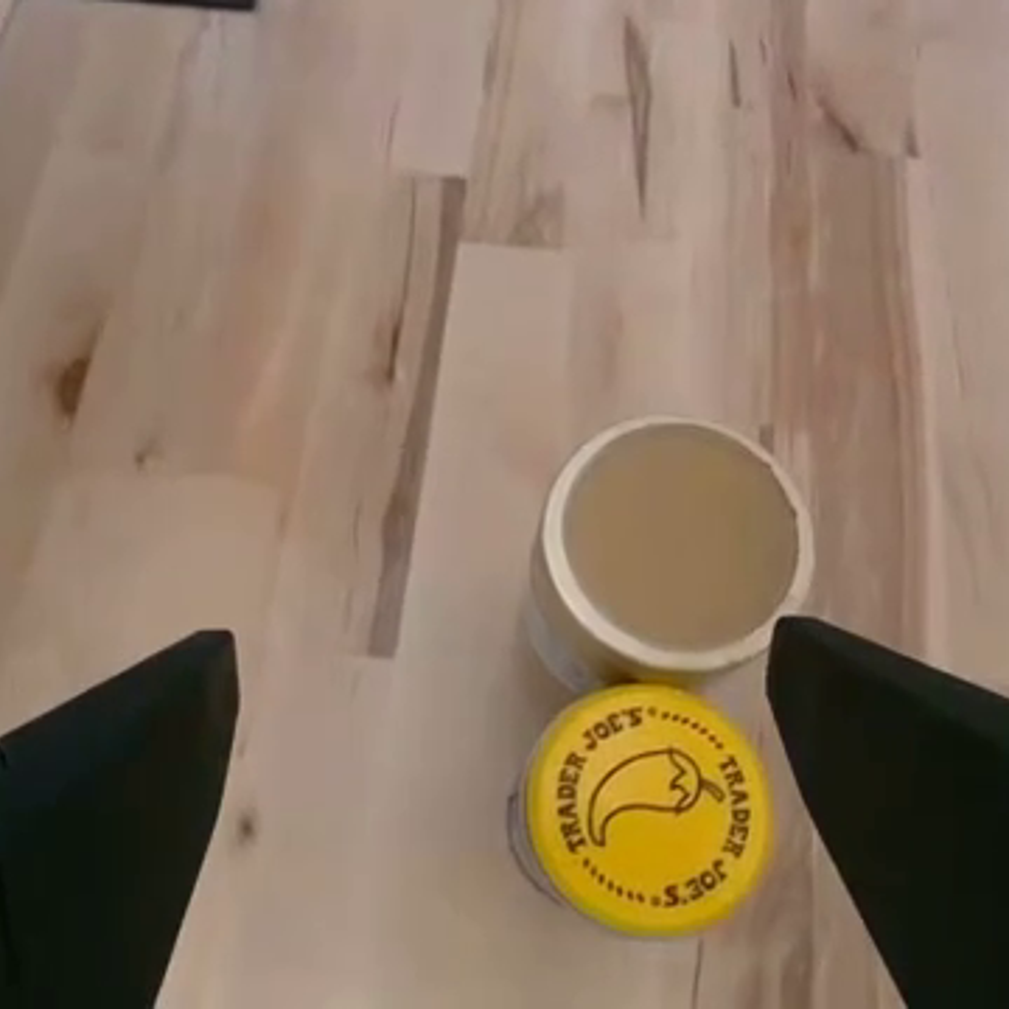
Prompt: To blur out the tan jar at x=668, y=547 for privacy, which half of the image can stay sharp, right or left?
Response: Left.

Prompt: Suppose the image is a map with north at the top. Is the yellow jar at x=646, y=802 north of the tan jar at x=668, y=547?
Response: No.

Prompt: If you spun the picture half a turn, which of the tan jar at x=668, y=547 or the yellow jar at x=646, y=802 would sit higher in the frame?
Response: The yellow jar.

